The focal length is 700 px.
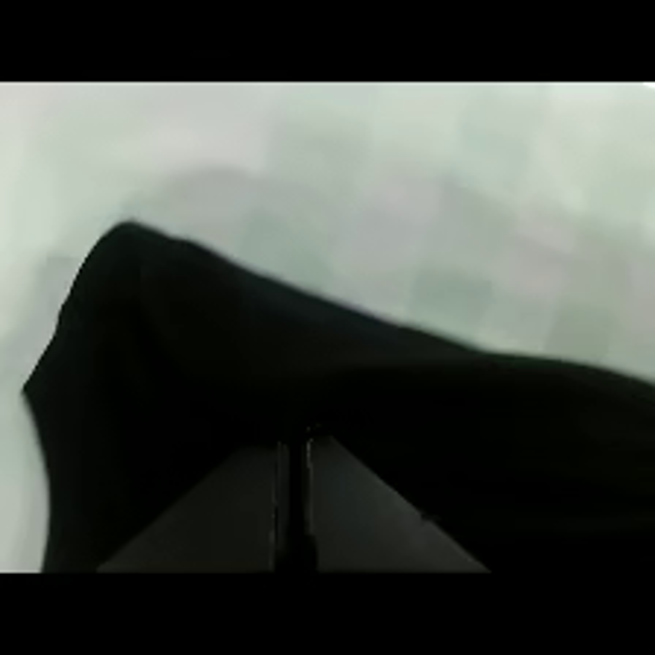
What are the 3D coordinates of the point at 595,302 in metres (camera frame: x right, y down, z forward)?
(0.134, -0.017, 0.324)

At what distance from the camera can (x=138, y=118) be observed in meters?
0.236

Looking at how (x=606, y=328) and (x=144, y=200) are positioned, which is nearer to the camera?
(x=144, y=200)

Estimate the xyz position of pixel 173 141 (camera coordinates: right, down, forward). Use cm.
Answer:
(-4.5, -6.8, 24.0)

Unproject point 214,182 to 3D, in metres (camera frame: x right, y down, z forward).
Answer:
(-0.032, -0.055, 0.246)

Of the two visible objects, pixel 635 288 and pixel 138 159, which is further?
pixel 635 288

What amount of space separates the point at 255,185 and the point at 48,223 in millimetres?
72

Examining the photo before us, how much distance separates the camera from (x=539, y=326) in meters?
0.312

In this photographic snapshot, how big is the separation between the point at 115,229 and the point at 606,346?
0.229 meters

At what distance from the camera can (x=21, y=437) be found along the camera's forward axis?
0.237 m

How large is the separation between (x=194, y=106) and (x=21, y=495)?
5.74 inches

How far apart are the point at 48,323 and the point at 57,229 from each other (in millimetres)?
31

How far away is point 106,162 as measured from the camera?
0.234 m

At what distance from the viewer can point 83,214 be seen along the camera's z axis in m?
0.234

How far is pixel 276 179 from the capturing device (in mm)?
252

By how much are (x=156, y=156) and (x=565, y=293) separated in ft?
0.621

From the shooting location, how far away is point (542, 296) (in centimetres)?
31.1

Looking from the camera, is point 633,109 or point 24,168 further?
point 633,109

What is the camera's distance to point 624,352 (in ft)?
1.097

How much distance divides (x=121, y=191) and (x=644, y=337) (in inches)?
9.95

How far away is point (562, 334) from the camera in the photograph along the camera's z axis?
1.044 ft
